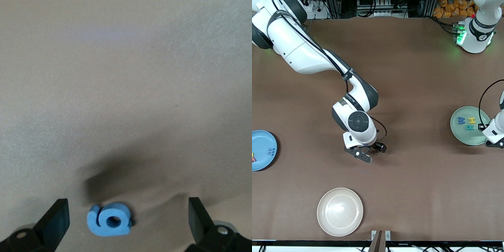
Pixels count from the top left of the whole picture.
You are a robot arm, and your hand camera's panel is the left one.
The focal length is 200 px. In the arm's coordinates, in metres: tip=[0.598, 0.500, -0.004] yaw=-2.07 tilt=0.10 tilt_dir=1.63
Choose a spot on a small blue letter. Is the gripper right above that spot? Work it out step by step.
Small blue letter: at (110, 221)
Where the gripper would land: (128, 200)
Gap right in the image ~ -0.014 m
Gap up in the image ~ -0.016 m
Image right, in the arm's axes = (cos(yaw), sin(yaw)) = (cos(-2.07), sin(-2.07)) = (-0.479, -0.878)
Image up, in the arm's axes = (-sin(yaw), cos(yaw)) = (0.878, -0.479)
Move = gap right * image right + gap up * image up = -0.014 * (-0.479, -0.878) + (-0.016) * (0.878, -0.479) = (-0.007, 0.020) m
Goal = tip + move = (0.598, 0.500) + (-0.007, 0.020) = (0.591, 0.520) m
Distance to move = sqrt((-0.007)**2 + 0.020**2) = 0.021 m
Lined up (within 0.02 m)? 0.021 >= 0.02, so no
